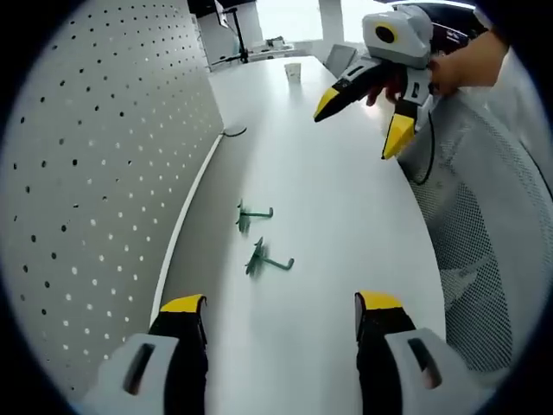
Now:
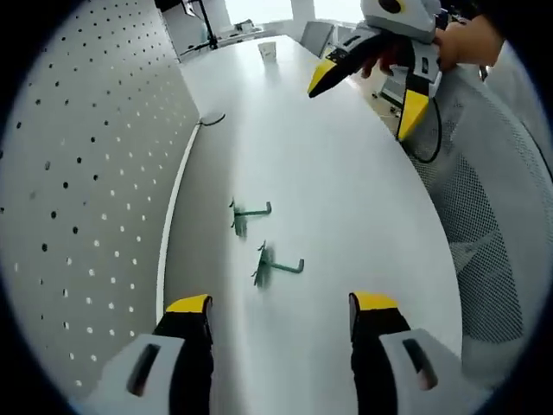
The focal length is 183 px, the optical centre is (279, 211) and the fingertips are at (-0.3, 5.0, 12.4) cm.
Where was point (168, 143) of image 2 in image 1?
[193, 146]
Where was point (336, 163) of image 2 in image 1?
[338, 180]
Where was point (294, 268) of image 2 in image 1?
[283, 265]
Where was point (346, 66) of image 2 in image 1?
[348, 94]
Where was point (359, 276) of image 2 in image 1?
[347, 280]
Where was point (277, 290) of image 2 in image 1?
[268, 283]
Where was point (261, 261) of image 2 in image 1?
[255, 254]
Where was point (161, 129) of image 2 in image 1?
[187, 133]
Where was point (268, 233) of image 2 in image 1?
[267, 233]
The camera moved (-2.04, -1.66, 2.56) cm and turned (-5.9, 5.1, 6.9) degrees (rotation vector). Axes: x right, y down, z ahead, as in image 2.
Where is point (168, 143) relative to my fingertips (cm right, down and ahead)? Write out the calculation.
In image 1: (193, 146)
Lens distortion: too large to triangulate
Estimated depth ≈ 22.4 cm
Right of the camera ≈ -16.5 cm
Down from the camera ≈ -10.2 cm
Offset = (right, down, depth) - fingertips = (-16.5, -10.2, 22.4) - (-0.3, 5.0, 12.4) = (-16.2, -15.2, 10.0) cm
Would closing now pinch that exact spot? no
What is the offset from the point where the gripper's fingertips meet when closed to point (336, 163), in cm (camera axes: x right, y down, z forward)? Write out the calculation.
In image 1: (338, 180)
Lens distortion: small
Without the rotation = (338, 180) rotated by (5.9, -5.1, -6.9) degrees = (316, 155)
Parallax in x = 316 - 336 = -20 px
Pixels from centre = 316 - 279 = 37 px
Depth = (focal length * move right - pixels from centre * move ahead) / parallax = (183 * (-2.04) - 37 * 2.56) / (-20) = (-373.32 - 94.72) / (-20) = -468.04 / (-20) = 23.4 cm
Right of the camera ≈ 7.8 cm
Down from the camera ≈ -6.5 cm
Offset = (right, down, depth) - fingertips = (7.8, -6.5, 23.4) - (-0.3, 5.0, 12.4) = (8.1, -11.5, 11.0) cm
Would closing now pinch that exact spot? no
